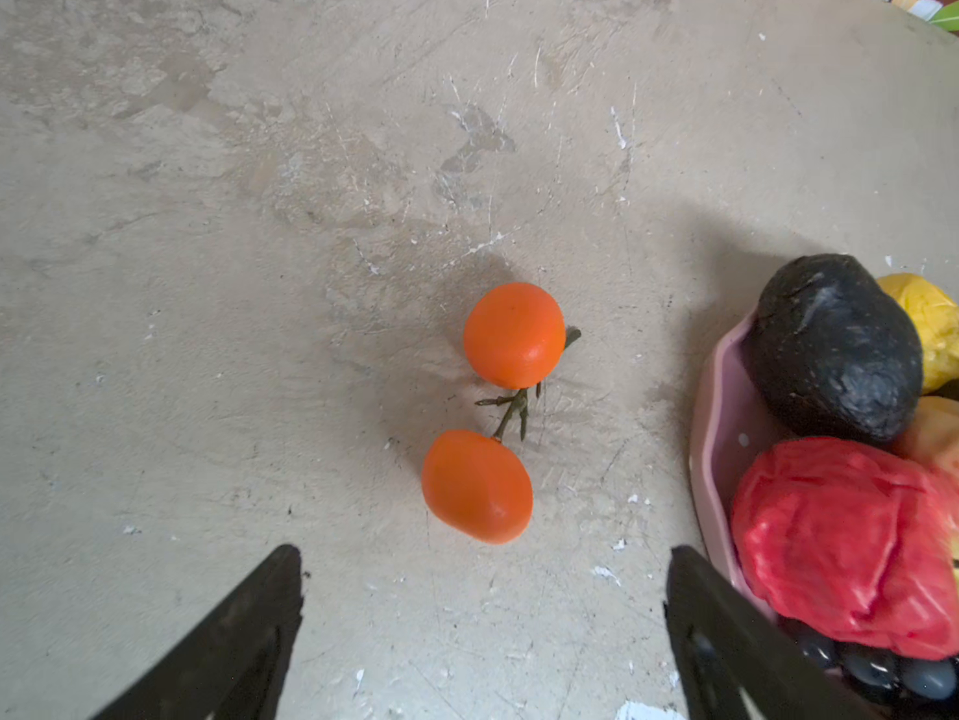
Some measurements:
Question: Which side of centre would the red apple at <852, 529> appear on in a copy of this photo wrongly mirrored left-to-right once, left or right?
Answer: Left

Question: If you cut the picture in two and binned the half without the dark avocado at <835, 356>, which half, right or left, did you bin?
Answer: Left

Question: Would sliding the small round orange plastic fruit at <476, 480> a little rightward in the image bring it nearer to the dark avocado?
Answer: Yes

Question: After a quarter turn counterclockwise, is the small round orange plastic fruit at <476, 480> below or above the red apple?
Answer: Below

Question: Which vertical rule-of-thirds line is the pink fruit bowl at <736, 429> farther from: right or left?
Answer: Left

